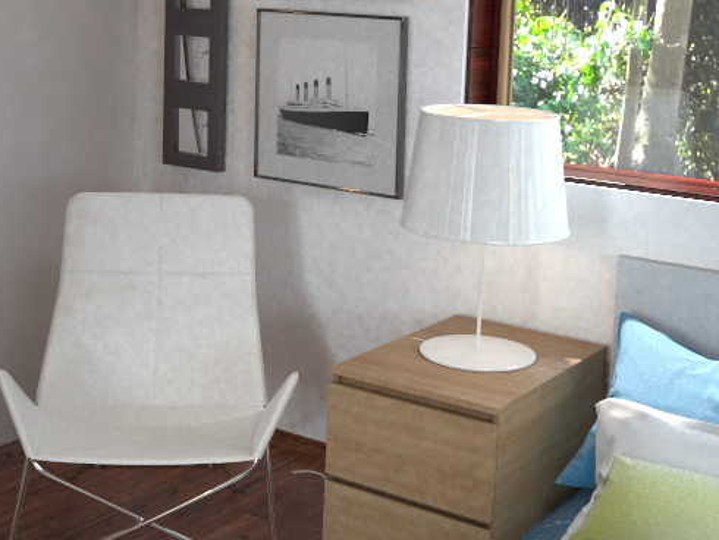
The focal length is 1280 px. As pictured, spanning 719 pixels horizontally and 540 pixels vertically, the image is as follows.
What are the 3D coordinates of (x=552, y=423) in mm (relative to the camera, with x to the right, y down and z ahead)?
(443, 345, 3054)

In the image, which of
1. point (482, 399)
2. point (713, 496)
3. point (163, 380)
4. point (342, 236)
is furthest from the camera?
point (342, 236)

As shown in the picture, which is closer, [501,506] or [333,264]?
[501,506]

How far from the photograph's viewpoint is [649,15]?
10.6 feet

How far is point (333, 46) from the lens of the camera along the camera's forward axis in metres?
3.56

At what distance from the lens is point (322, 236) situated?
374 centimetres

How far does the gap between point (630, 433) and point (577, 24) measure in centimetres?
114

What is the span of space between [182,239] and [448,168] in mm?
897

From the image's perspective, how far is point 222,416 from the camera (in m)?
3.33

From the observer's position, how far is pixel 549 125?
2.93m

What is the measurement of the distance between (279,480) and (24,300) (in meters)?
0.91

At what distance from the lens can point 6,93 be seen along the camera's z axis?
142 inches

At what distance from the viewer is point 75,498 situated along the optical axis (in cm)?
351

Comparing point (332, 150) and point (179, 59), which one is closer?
point (332, 150)

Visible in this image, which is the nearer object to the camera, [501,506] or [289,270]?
[501,506]

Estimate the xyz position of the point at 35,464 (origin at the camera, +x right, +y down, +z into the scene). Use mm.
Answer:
(-712, 421, 2892)

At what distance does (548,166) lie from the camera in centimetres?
293

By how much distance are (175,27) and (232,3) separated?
20 centimetres

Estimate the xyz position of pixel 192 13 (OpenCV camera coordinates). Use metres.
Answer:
(-0.50, -0.77, 3.80)

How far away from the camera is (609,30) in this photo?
3299mm

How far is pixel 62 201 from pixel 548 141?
5.34 ft

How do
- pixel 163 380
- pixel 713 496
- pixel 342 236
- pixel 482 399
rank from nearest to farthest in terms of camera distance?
pixel 713 496 < pixel 482 399 < pixel 163 380 < pixel 342 236

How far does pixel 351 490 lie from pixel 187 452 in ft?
1.26
